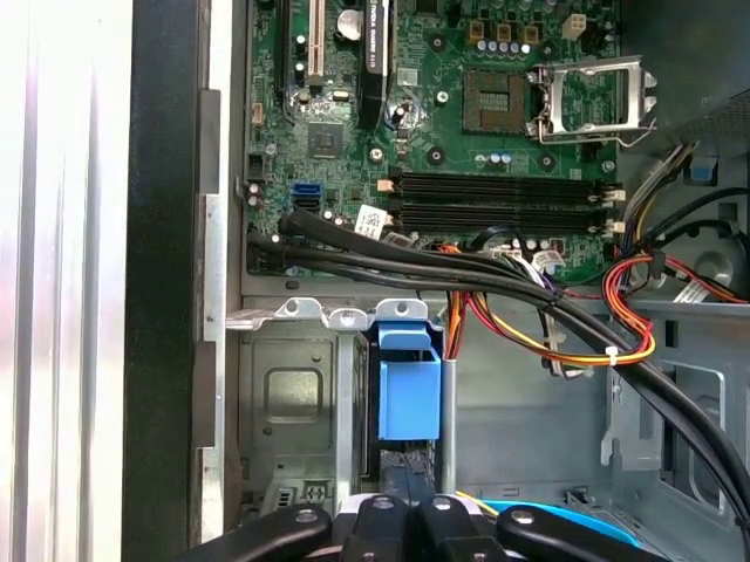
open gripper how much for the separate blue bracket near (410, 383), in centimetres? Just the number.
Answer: 2.1
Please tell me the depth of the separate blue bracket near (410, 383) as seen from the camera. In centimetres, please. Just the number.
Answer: 15.6
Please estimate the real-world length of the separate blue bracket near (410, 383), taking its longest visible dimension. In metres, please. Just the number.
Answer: 0.040
